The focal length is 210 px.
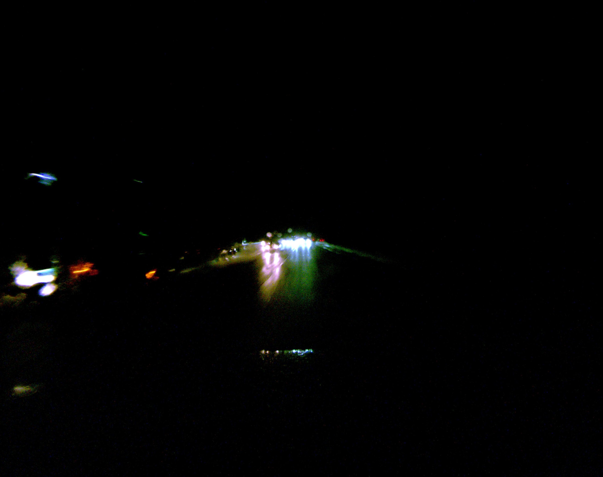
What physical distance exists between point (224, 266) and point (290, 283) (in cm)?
789

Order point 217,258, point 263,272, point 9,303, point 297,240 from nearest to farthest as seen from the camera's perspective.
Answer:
point 9,303 < point 263,272 < point 217,258 < point 297,240

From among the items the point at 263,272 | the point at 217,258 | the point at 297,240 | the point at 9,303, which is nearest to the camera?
the point at 9,303

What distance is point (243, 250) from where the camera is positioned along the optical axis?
70.2 feet

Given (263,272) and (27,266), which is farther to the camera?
(263,272)

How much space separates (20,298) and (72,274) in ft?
3.71

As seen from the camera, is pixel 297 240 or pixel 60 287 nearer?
pixel 60 287

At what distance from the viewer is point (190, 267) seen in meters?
11.9

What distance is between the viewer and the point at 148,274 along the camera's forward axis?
27.0 ft

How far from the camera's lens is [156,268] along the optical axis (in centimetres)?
876

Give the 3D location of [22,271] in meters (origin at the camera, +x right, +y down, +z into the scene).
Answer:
(-7.02, 0.76, 5.31)

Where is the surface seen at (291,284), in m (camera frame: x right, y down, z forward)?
(-0.41, 1.58, 7.62)

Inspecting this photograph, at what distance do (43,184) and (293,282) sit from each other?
7.48 metres

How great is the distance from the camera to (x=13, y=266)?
18.0 feet

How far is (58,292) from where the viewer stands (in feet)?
17.4

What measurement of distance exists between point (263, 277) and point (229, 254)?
895 centimetres

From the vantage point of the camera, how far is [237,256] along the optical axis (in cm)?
1903

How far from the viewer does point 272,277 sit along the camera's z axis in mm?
9453

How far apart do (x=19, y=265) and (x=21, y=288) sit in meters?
0.72

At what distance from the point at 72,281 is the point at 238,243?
552 inches

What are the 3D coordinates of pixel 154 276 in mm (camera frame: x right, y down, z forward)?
(-5984, 1434, 8558)

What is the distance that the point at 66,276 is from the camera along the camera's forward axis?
18.0 feet
